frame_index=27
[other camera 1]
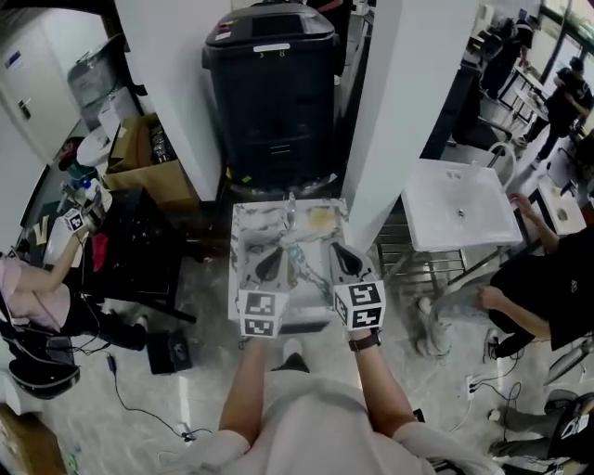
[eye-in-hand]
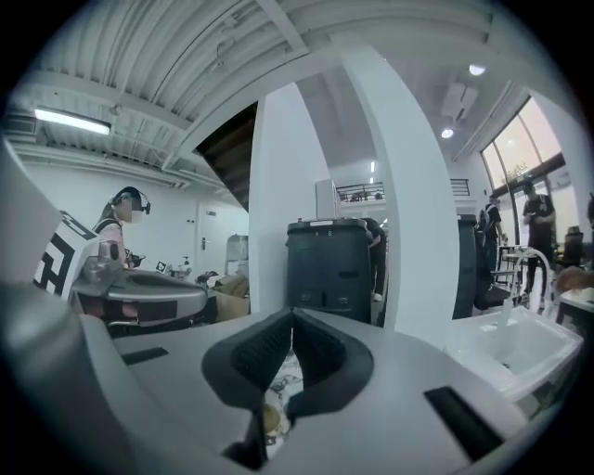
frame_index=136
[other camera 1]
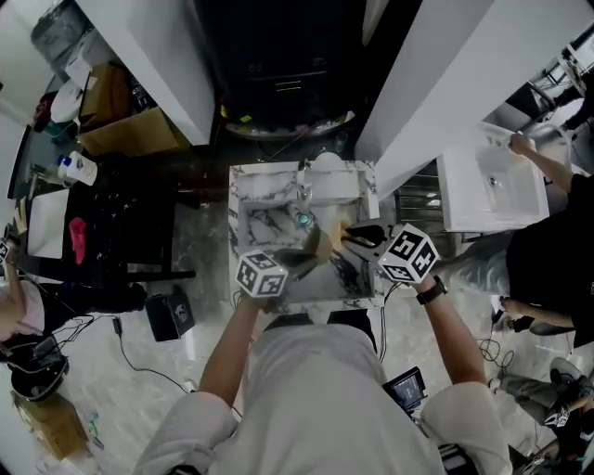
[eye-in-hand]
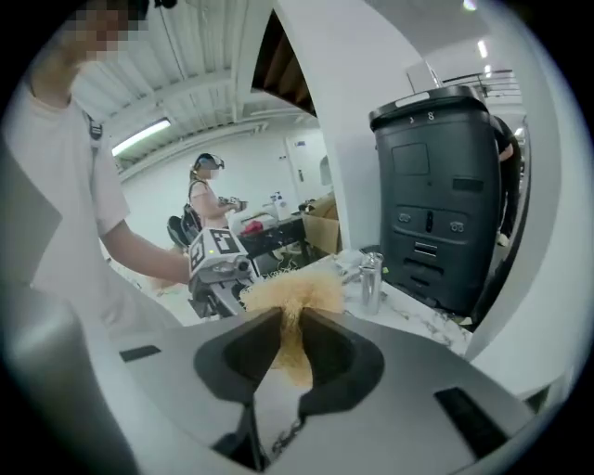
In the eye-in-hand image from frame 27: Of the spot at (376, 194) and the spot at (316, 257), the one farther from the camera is the spot at (376, 194).
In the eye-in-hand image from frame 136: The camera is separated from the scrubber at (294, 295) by 0.11 m.
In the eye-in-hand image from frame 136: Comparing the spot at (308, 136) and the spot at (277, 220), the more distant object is the spot at (308, 136).
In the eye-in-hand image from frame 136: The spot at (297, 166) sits 3.31 m from the camera.
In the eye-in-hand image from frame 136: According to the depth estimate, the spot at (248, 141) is 2.72 m from the camera.
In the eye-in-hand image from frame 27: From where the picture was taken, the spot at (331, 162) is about 4.65 m away.
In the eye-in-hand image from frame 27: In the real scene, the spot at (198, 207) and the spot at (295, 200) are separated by 2.88 m, point to point.
